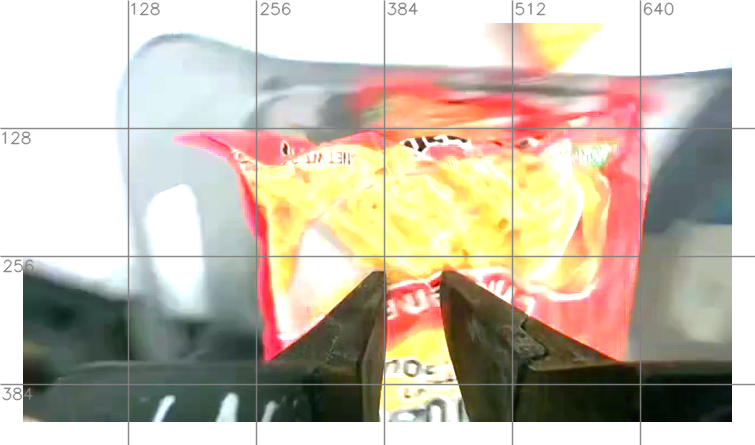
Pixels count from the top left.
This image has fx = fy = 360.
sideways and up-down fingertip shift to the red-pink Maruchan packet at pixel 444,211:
0.8 cm to the right and 2.5 cm up
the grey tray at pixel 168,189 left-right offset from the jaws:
11.0 cm to the left
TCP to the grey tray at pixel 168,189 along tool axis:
6.7 cm
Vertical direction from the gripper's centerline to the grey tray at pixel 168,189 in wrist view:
up
